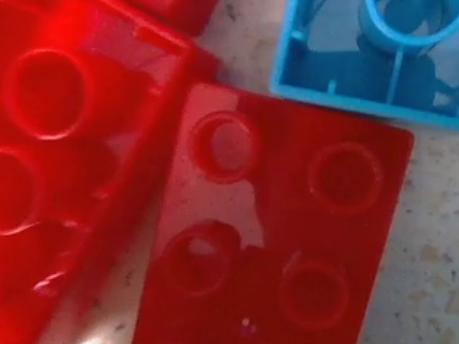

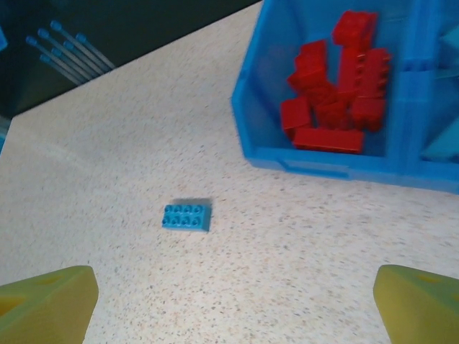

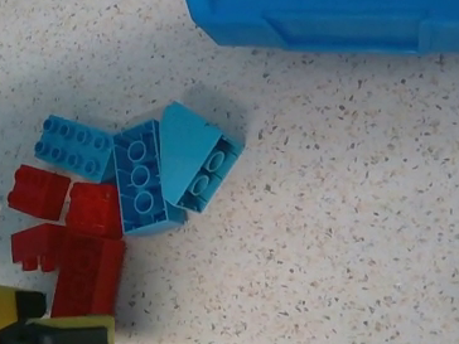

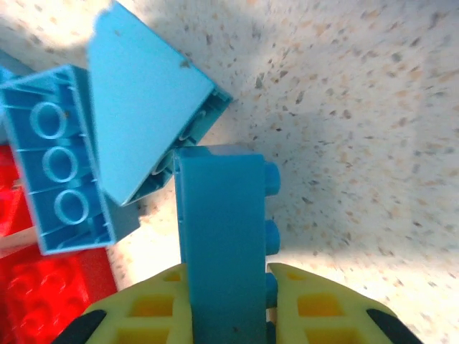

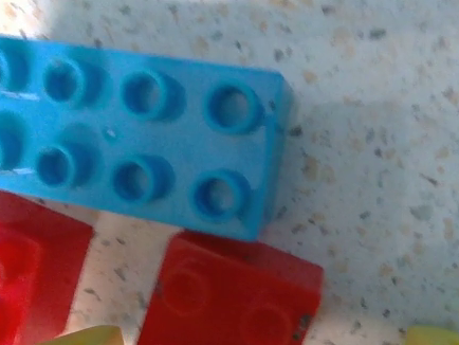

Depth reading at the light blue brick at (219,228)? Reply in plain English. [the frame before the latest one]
Around 63 millimetres.
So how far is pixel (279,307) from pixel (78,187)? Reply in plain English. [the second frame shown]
419 millimetres or so.
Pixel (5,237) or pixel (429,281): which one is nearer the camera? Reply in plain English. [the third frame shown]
The nearer one is pixel (429,281).
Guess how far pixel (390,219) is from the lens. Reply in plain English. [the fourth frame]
104 millimetres or so.
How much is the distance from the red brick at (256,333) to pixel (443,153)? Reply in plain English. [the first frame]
Looks like 42 millimetres.
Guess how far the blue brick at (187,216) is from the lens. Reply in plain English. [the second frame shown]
363 millimetres, roughly.
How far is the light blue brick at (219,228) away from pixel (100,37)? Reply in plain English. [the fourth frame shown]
Around 66 millimetres, point to point.
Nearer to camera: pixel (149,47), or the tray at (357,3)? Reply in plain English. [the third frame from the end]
It looks like the tray at (357,3) is nearer.
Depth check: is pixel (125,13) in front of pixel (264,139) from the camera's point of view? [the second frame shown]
no
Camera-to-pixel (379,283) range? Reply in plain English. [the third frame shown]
That's 243 millimetres.
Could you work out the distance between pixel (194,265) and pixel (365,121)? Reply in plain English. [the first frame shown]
It comes to 31 millimetres.
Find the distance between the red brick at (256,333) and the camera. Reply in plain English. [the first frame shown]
I'd say 80 millimetres.
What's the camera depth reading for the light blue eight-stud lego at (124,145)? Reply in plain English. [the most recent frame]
Its depth is about 81 millimetres.
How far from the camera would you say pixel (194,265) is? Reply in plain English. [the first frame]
That's 80 millimetres.
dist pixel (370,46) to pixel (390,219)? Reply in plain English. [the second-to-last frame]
They're about 63 millimetres apart.
